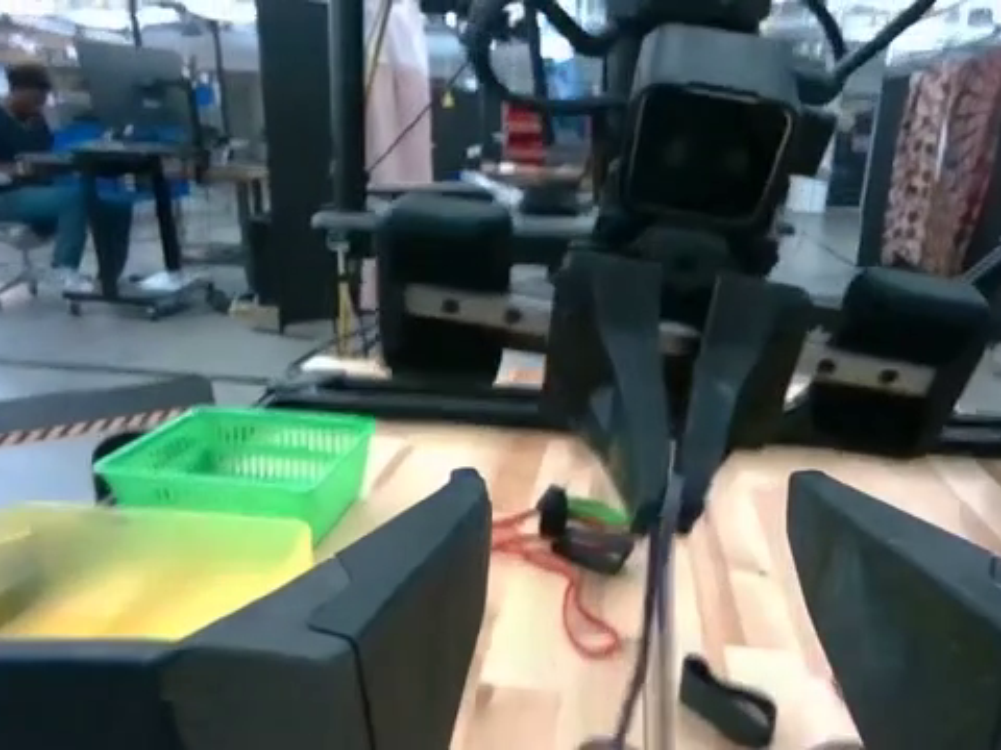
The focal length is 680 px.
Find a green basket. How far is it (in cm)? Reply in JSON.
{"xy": [253, 461], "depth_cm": 53.2}
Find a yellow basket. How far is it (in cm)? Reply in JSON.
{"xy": [40, 571], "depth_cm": 37.7}
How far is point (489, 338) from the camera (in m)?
0.225
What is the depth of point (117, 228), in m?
3.887
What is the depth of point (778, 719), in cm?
33.2
